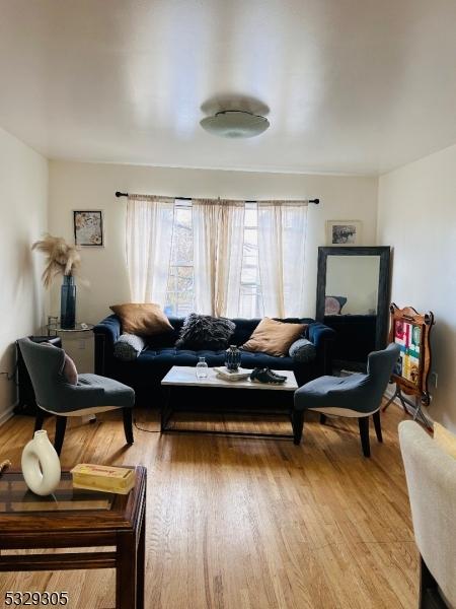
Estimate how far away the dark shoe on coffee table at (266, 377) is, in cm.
364.8
